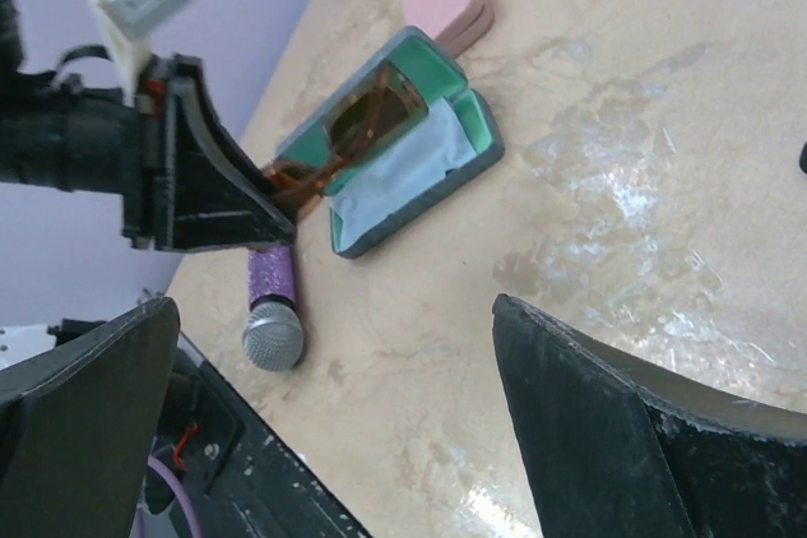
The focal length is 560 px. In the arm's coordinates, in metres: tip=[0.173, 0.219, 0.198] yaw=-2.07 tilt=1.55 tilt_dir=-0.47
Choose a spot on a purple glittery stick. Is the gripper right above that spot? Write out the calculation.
Purple glittery stick: at (270, 261)
Spot straight below the gripper: (642, 488)
Gap right in the picture ≈ -0.229 m
Gap up in the picture ≈ 0.241 m
Picture right, in the arm's axes = (cos(yaw), sin(yaw)) = (cos(-2.07), sin(-2.07)) = (-0.479, -0.878)
Picture up, in the arm's axes = (-sin(yaw), cos(yaw)) = (0.878, -0.479)
Move = gap right × picture right + gap up × picture up = -0.229 × (-0.479, -0.878) + 0.241 × (0.878, -0.479) = (0.321, 0.086) m
Goal = tip + move = (0.173, 0.219) + (0.321, 0.086) = (0.494, 0.305) m
Length of the move = √(0.321² + 0.086²) = 0.332 m
Lined up (within 0.02 m)? 0.332 ≥ 0.02, so no
